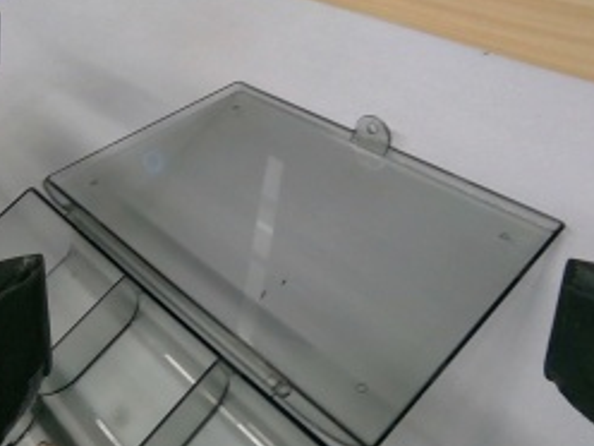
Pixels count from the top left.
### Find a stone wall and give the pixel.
I can't see the stone wall here.

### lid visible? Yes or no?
yes

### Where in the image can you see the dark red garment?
This image doesn't seem to have a dark red garment in it.

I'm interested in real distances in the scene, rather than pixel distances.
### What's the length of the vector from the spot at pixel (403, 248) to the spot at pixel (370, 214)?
2.2 cm

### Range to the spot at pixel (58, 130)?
31.7 cm

